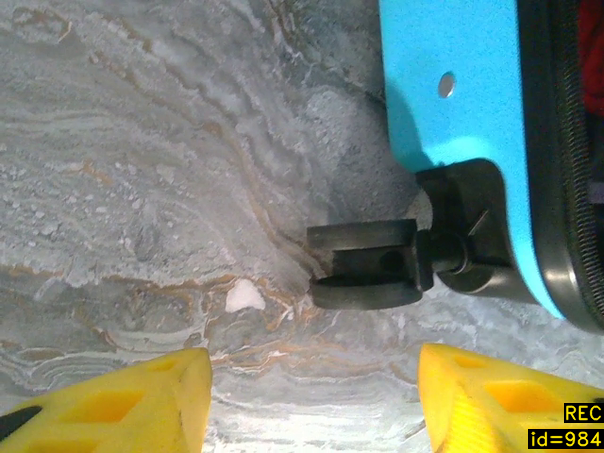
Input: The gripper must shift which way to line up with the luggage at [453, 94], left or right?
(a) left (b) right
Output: b
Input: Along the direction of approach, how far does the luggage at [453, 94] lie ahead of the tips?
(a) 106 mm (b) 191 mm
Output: a
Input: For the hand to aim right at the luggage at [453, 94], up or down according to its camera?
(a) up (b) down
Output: a
